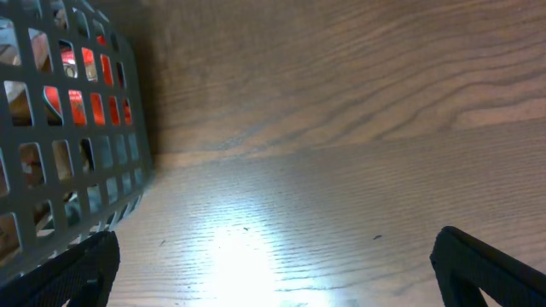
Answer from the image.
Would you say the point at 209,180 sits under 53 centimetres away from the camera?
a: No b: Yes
b
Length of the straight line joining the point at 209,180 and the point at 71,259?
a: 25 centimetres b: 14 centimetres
a
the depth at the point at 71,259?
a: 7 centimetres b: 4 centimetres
a
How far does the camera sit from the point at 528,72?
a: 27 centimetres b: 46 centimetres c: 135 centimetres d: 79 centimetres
a
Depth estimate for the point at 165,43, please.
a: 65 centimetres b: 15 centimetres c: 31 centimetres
c
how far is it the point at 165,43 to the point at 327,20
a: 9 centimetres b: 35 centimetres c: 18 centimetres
c
